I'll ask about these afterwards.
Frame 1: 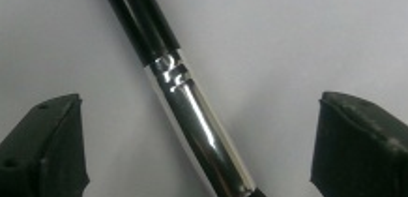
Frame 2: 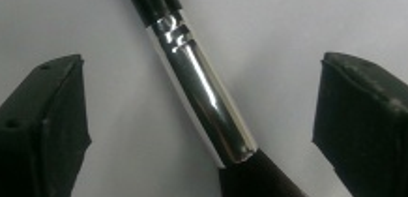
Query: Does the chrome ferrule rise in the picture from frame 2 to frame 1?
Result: No.
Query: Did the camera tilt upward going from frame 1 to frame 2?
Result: No.
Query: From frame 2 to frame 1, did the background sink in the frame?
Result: Yes.
